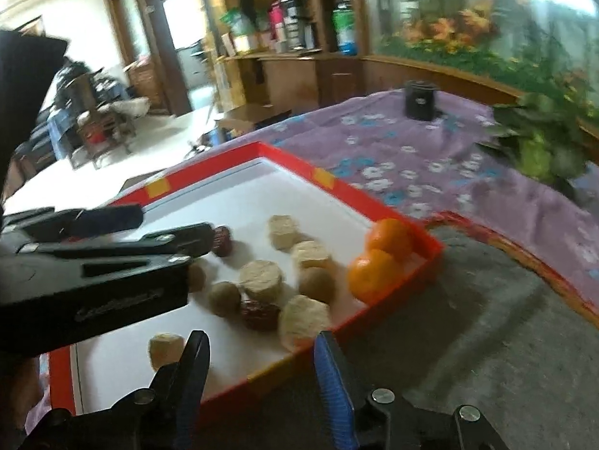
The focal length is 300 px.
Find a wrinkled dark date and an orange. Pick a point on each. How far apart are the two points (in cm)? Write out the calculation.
Wrinkled dark date: at (223, 242), depth ≈ 22.5 cm
Orange: at (374, 270), depth ≈ 16.5 cm
Offset across the image ≈ 9.6 cm
Depth offset = 22.5 - 16.5 = 6.0 cm
Straight-line distance = √(offset across the image² + depth offset²) = √(9.6² + 6.0²) = 11.3 cm
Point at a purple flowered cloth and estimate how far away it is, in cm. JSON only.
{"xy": [419, 168], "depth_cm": 30.0}
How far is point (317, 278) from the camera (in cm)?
17.4
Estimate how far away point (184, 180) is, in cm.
33.0
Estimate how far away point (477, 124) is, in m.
0.385
